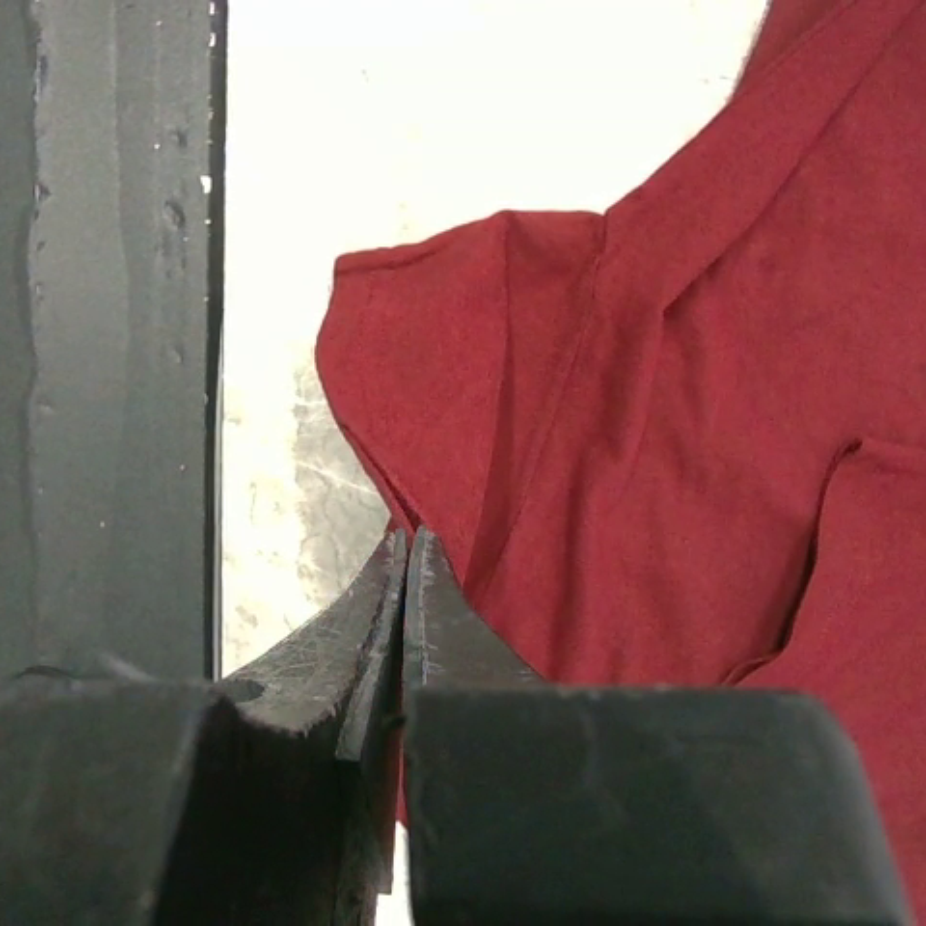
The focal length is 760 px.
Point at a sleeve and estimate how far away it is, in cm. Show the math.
Position in the image: (450, 332)
Endpoints: (321, 333), (553, 405)
Apparent span = √((553 - 321)² + (405 - 333)²) = 243 px
Real span ≈ 8.9 cm
Depth = focal length · real span / apparent span = 760 · 8.9 / 243 = 27.8 cm
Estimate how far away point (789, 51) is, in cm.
28.1
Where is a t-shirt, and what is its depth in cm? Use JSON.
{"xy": [712, 429], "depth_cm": 28.9}
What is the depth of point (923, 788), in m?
0.30
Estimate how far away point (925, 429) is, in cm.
28.9
